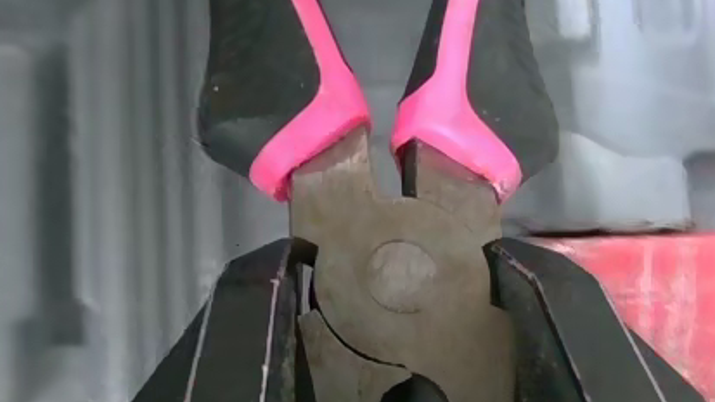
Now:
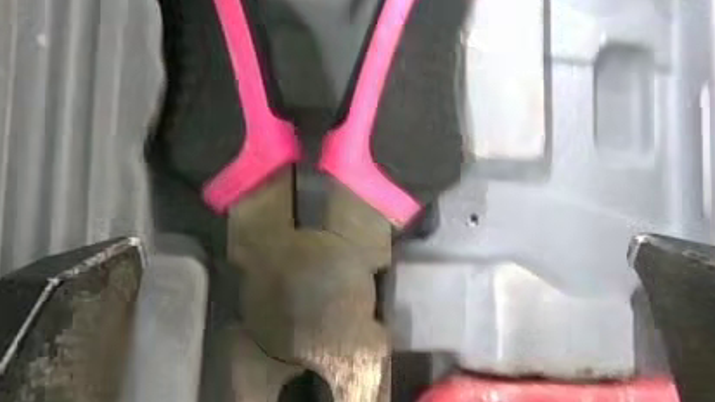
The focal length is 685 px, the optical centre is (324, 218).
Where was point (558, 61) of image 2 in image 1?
out of view
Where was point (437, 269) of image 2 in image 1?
hidden
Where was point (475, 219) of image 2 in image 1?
hidden
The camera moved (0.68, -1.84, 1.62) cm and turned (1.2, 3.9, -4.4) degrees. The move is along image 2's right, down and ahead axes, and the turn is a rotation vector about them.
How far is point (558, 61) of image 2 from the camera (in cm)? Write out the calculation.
In image 1: out of view, so can't triangulate
Estimated depth ≈ 12.7 cm
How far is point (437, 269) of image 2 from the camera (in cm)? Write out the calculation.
In image 1: hidden, so can't triangulate
Estimated depth ≈ 12.1 cm
